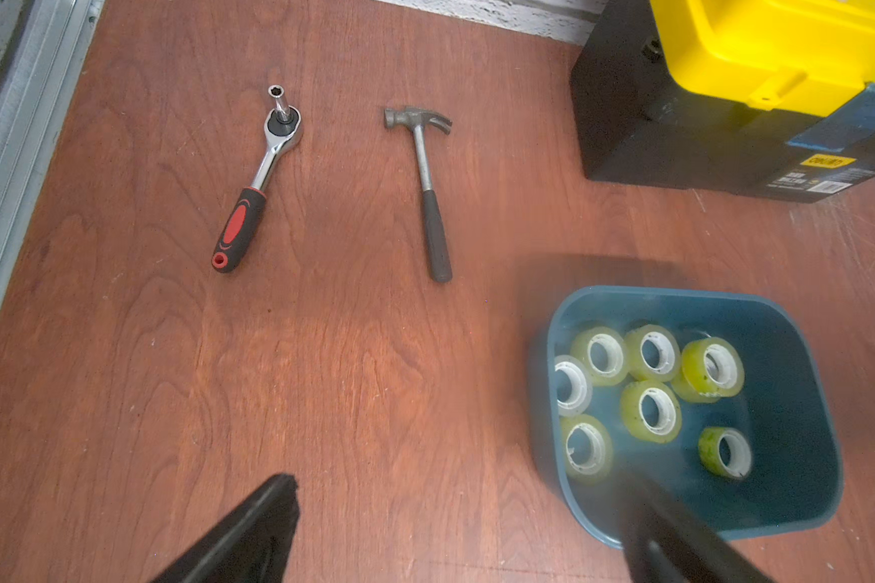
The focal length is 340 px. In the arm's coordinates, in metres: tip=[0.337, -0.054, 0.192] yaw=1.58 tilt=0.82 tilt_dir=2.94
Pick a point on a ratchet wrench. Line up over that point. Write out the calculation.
Ratchet wrench: at (283, 122)
Spot straight below the gripper: (409, 436)
Error right in the image ≈ -0.124 m
Error up in the image ≈ 0.245 m
Image right, in the arm's axes = (cos(yaw), sin(yaw)) = (cos(1.58), sin(1.58)) = (-0.009, 1.000)
Image up, in the arm's axes = (-sin(yaw), cos(yaw)) = (-1.000, -0.009)
Move = error right × image right + error up × image up = -0.124 × (-0.009, 1.000) + 0.245 × (-1.000, -0.009) = (-0.244, -0.126) m
Goal = tip + move = (0.337, -0.054) + (-0.244, -0.126) = (0.093, -0.180) m
Distance to move = √((-0.244)² + (-0.126)²) = 0.275 m
Lined up to begin with (within 0.02 m)? 0.275 ≥ 0.02, so no
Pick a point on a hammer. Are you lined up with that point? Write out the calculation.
Hammer: at (413, 116)
Spot straight below the gripper: (409, 436)
Error right in the image ≈ -0.009 m
Error up in the image ≈ 0.273 m
Image right, in the arm's axes = (cos(yaw), sin(yaw)) = (cos(1.58), sin(1.58)) = (-0.009, 1.000)
Image up, in the arm's axes = (-sin(yaw), cos(yaw)) = (-1.000, -0.009)
Move = error right × image right + error up × image up = -0.009 × (-0.009, 1.000) + 0.273 × (-1.000, -0.009) = (-0.273, -0.011) m
Goal = tip + move = (0.337, -0.054) + (-0.273, -0.011) = (0.064, -0.065) m
Distance to move = √((-0.273)² + (-0.011)²) = 0.273 m
Lined up (within 0.02 m)? 0.273 ≥ 0.02, so no
